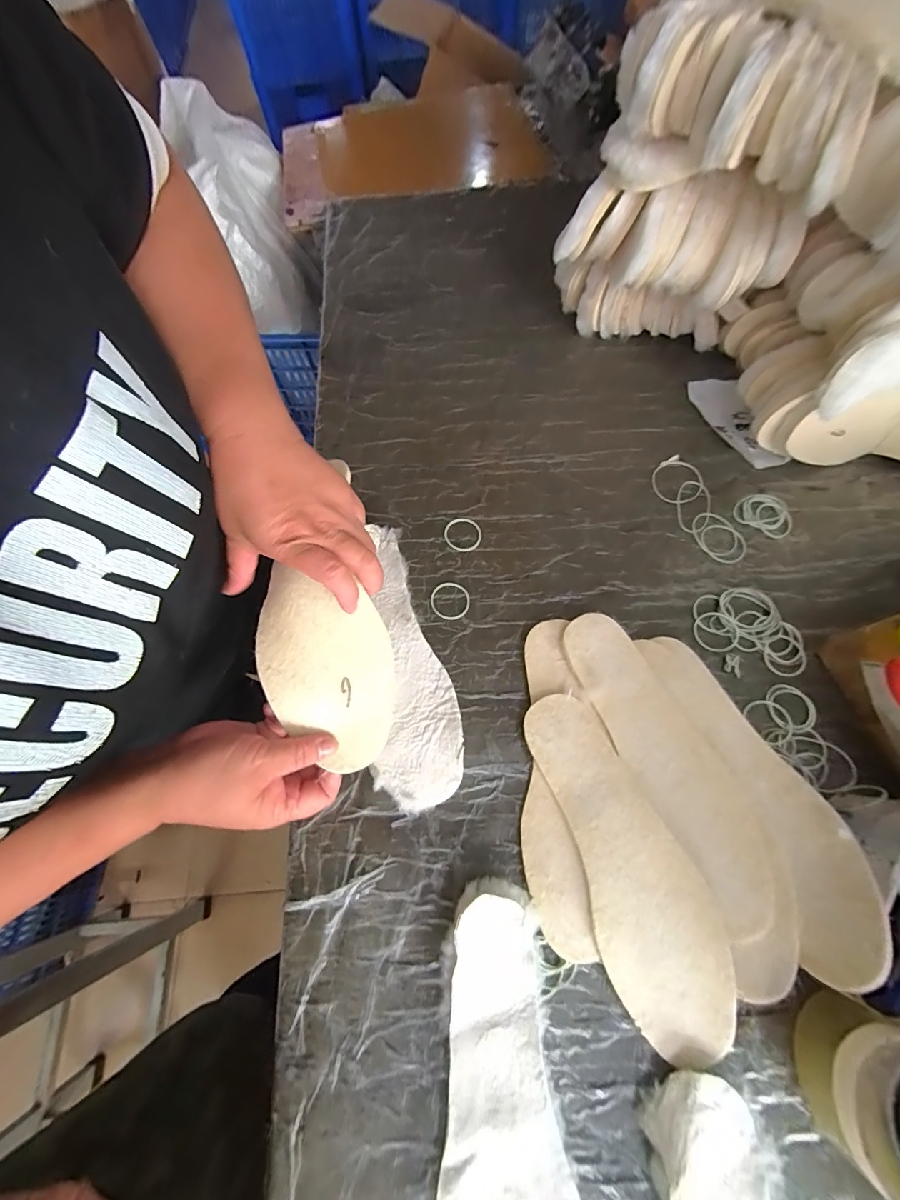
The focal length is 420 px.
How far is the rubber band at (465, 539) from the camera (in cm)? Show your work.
Opposite edges: (442, 535), (482, 535)
Physical span ≈ 4.5 cm
Apparent span = 482 − 442 = 40 px
Distance = focal length × physical span / apparent span = 420 × 4.5 / 40 = 47.2 cm
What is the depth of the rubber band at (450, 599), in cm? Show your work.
Opposite edges: (429, 602), (470, 602)
Physical span ≈ 4.4 cm
Apparent span = 470 − 429 = 41 px
Distance = focal length × physical span / apparent span = 420 × 4.4 / 41 = 45.1 cm
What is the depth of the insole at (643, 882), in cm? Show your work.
Opposite edges: (579, 700), (704, 1068)
Physical span ≈ 32.2 cm
Apparent span = √((704 − 579)² + (1068 − 700)²) = 389 px
Distance = focal length × physical span / apparent span = 420 × 32.2 / 389 = 34.8 cm
